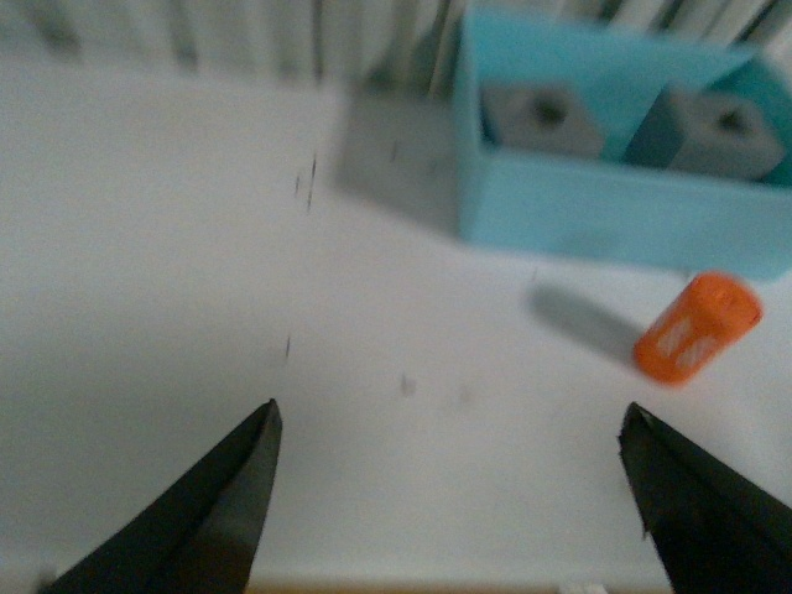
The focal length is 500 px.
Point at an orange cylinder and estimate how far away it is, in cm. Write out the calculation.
Pixel: (715, 309)
Edges: (651, 375), (743, 283)
Size in the image = √((743 - 651)² + (375 - 283)²) = 130 px
Real size ≈ 8.6 cm
Distance from the camera = focal length × real size / size in the image = 500 × 8.6 / 130 = 33.1 cm
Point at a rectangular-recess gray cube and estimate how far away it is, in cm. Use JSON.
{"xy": [694, 133], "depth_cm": 41.8}
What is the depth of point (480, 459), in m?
0.32
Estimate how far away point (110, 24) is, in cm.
50.0
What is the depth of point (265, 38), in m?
0.51
